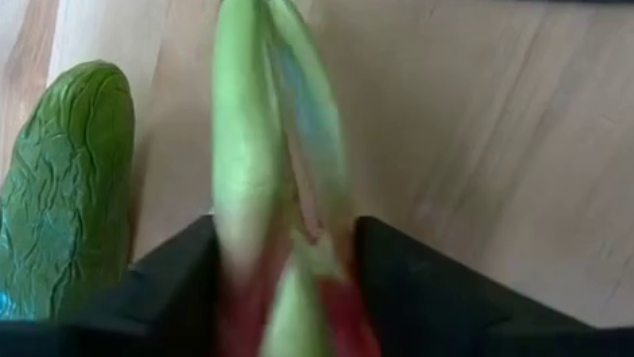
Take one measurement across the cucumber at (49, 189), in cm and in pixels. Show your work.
True size ≈ 3.6 cm
Opposite edges: (1, 188), (130, 192)
Size in pixels = sqrt((130 - 1)^2 + (192 - 188)^2) = 129 px
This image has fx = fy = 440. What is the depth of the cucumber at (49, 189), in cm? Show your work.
Distance from the camera = focal length * true size / size in pixels = 440 * 3.6 / 129 = 12.3 cm
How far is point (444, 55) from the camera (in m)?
0.109
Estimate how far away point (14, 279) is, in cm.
13.3
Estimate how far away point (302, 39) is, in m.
0.095
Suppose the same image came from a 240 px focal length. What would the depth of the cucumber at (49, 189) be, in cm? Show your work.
Distance from the camera = focal length * true size / size in pixels = 240 * 3.6 / 129 = 6.7 cm
